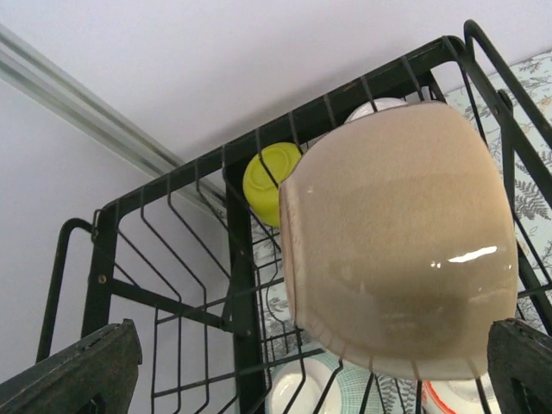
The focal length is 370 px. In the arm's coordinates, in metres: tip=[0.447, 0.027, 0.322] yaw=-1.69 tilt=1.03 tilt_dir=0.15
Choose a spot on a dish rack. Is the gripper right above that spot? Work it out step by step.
Dish rack: pixel (403, 78)
Spot straight below the gripper: (364, 363)
Offset right in the image ≈ 0.030 m
Offset up in the image ≈ 0.142 m
Image right, in the arm's axes = (cos(yaw), sin(yaw)) = (cos(-1.69), sin(-1.69)) = (-0.119, -0.993)
Image up, in the arm's axes = (-sin(yaw), cos(yaw)) = (0.993, -0.119)
Move = offset right × image right + offset up × image up = 0.030 × (-0.119, -0.993) + 0.142 × (0.993, -0.119) = (0.137, -0.047) m
Goal = tip + move = (0.447, 0.027) + (0.137, -0.047) = (0.584, -0.020) m
Length of the move = √(0.137² + (-0.047)²) = 0.145 m
Lined up (within 0.02 m)? 0.145 ≥ 0.02, so no
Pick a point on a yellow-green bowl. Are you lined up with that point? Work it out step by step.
Yellow-green bowl: pixel (280, 154)
Spot straight below the gripper: (364, 363)
Offset right in the image ≈ -0.141 m
Offset up in the image ≈ 0.269 m
Image right, in the arm's axes = (cos(yaw), sin(yaw)) = (cos(-1.69), sin(-1.69)) = (-0.119, -0.993)
Image up, in the arm's axes = (-sin(yaw), cos(yaw)) = (0.993, -0.119)
Move = offset right × image right + offset up × image up = -0.141 × (-0.119, -0.993) + 0.269 × (0.993, -0.119) = (0.284, 0.108) m
Goal = tip + move = (0.447, 0.027) + (0.284, 0.108) = (0.731, 0.135) m
Length of the move = √(0.284² + 0.108²) = 0.304 m
Lined up (within 0.02 m)? 0.304 ≥ 0.02, so no
